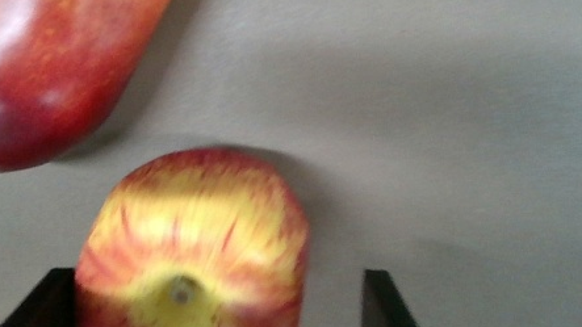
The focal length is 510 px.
Operator: With 12 o'clock as straight ahead, which is closer to the direction of the red-and-yellow mango for a viewer at the camera looking where it looks: 9 o'clock or 3 o'clock?
A: 9 o'clock
B: 3 o'clock
Robot: A
Operator: To make more packing room between the gripper and the red-and-yellow mango, which direction should the red-and-yellow mango be pushed, as seen from the camera, right or left?
A: right
B: left
Robot: B
